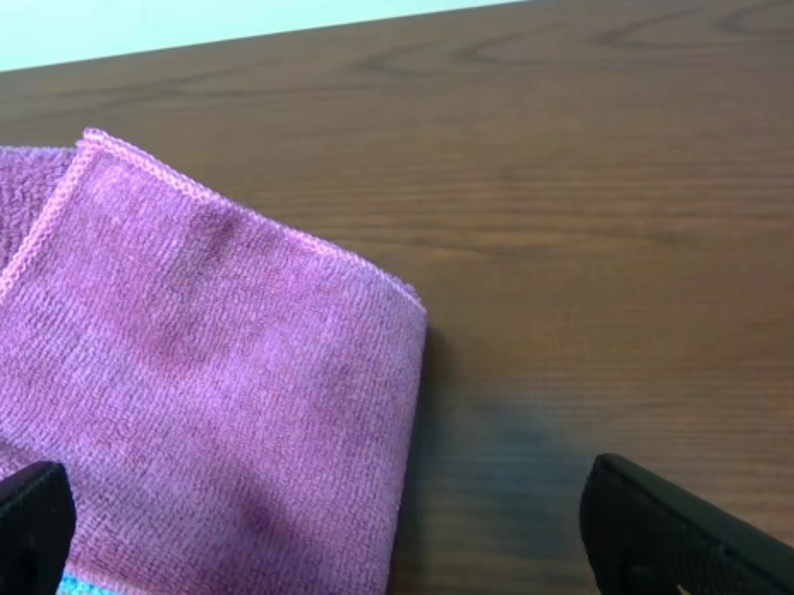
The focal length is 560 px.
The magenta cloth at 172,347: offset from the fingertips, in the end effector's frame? Go 1.7 in left, 0.8 in down and 3.0 in forward.
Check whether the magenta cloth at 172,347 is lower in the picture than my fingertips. No.
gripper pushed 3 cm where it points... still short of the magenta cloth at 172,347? Yes.
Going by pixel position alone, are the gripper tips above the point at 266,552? Yes.
